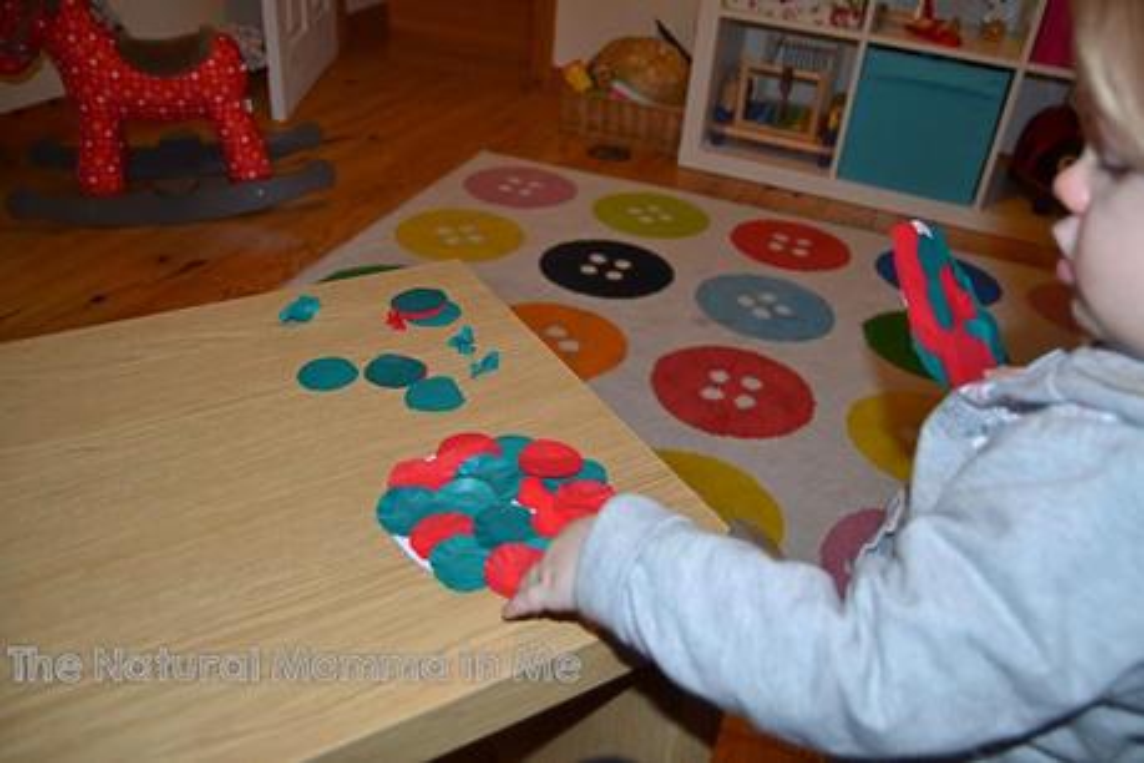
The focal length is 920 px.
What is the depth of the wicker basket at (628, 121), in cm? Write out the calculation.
Edges: (560, 110), (680, 133)
Actual size ≈ 33.2 cm
Size in pixels = √((680 - 560)² + (133 - 110)²) = 122 px
Depth = focal length × actual size / size in pixels = 920 × 33.2 / 122 = 250.4 cm
